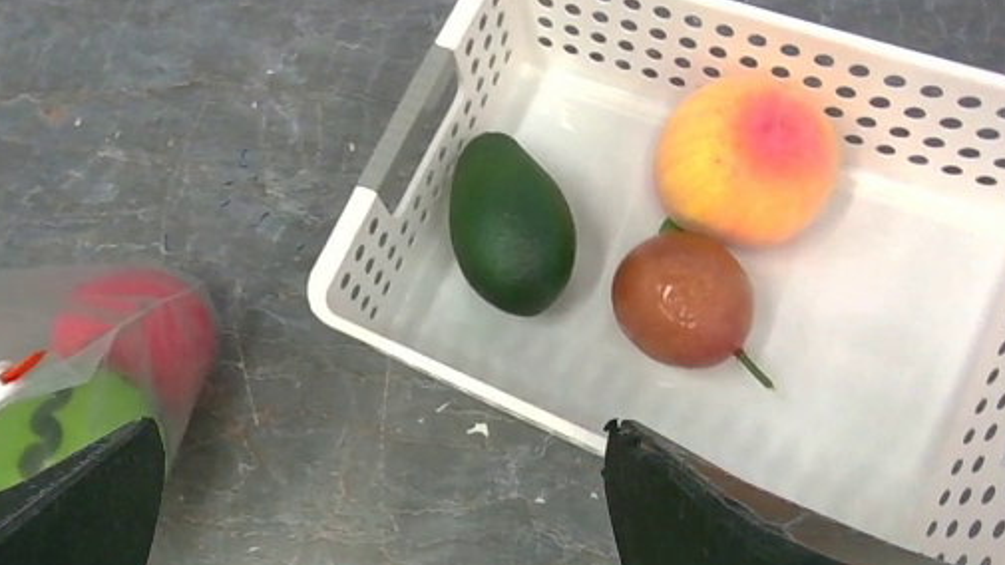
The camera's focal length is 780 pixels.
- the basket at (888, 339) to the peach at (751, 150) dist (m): 0.12
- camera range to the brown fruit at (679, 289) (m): 0.34
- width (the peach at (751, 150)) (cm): 8
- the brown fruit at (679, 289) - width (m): 0.06
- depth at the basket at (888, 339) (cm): 37
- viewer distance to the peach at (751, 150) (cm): 34
